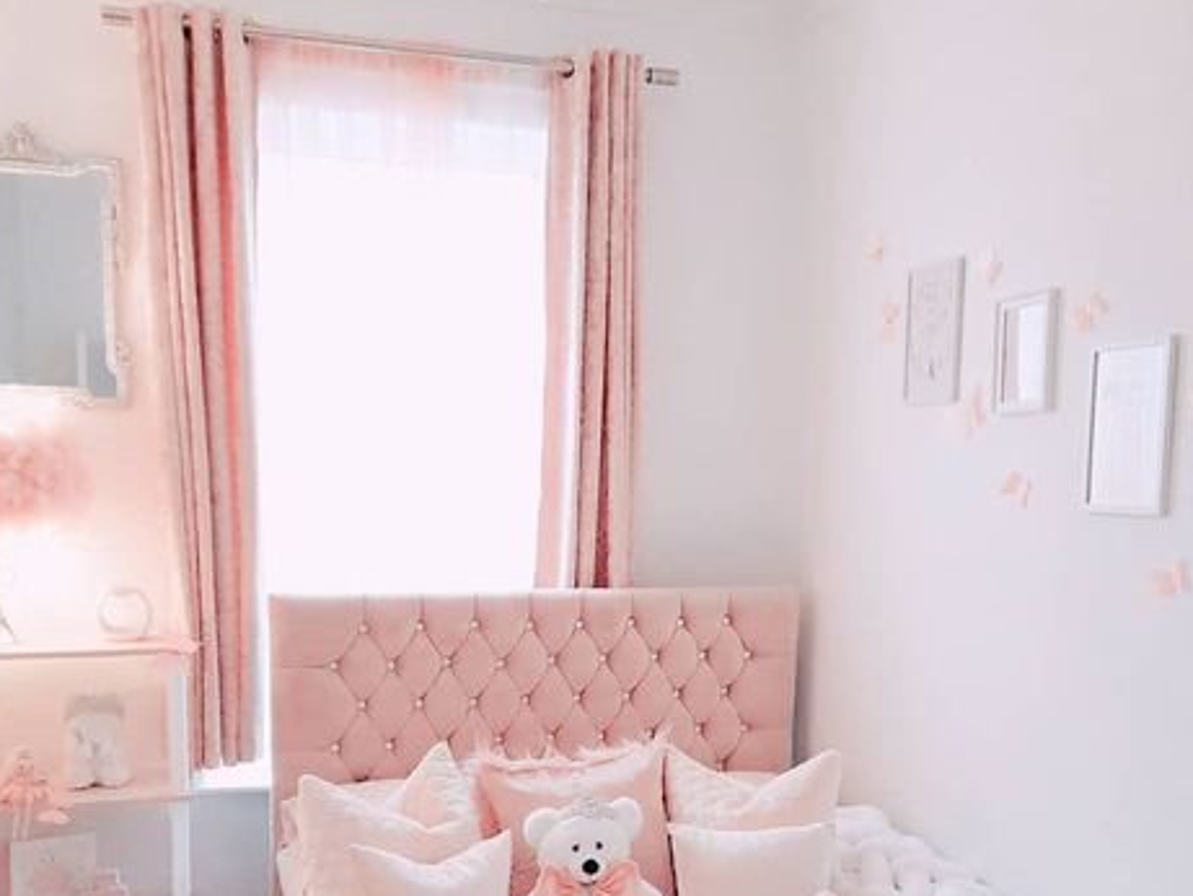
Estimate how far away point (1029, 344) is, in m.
2.830
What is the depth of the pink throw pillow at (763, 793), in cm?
309.0
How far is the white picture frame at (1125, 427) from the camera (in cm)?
251.0
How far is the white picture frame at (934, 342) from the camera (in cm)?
317.6
